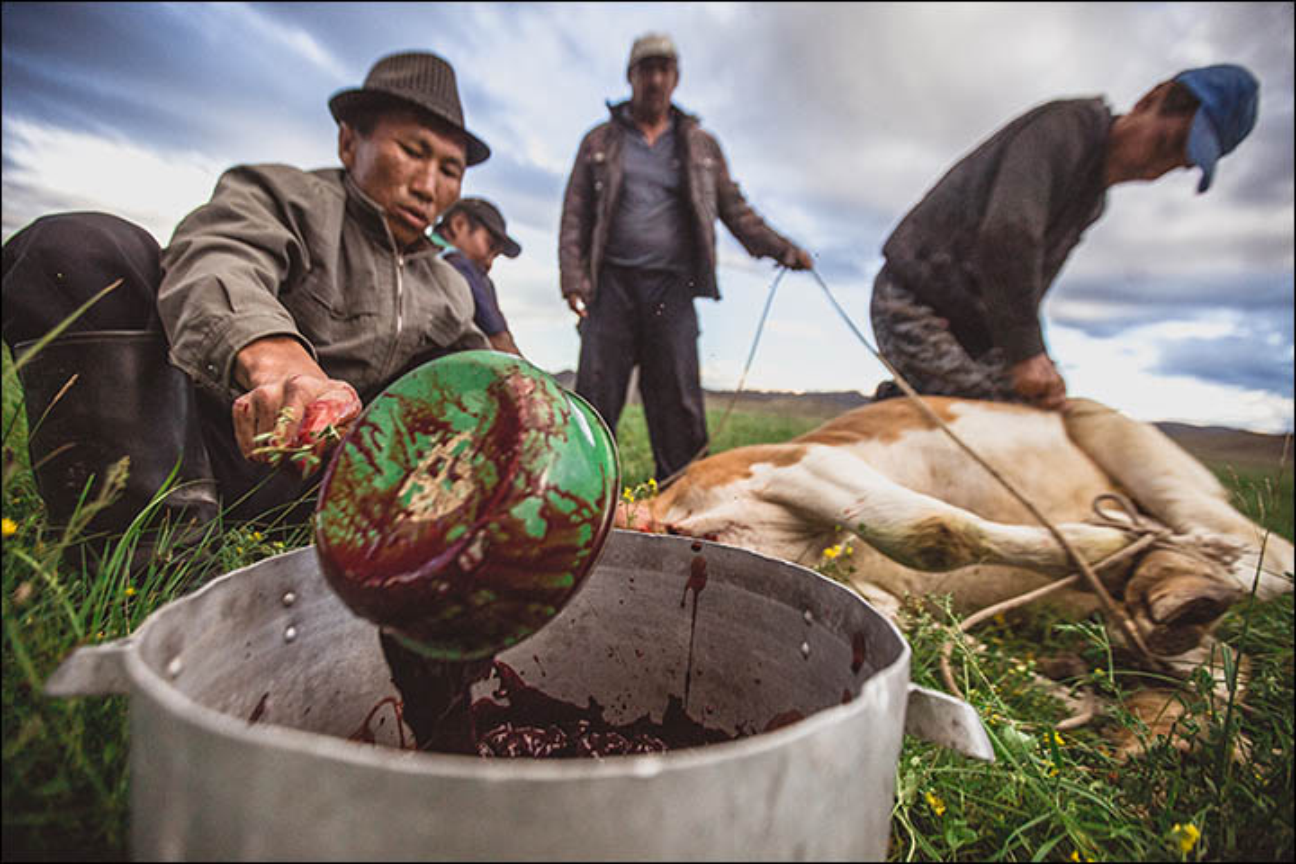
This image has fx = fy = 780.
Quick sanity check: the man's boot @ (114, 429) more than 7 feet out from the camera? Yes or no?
No.

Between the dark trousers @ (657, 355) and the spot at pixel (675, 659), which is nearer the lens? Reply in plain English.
The spot at pixel (675, 659) is in front.

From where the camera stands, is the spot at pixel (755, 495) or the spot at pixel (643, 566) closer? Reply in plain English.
The spot at pixel (643, 566) is closer to the camera.

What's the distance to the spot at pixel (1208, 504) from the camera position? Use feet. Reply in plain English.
Approximately 6.3 feet.

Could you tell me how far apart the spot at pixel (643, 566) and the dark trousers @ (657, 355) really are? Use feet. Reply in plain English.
Around 5.3 feet.

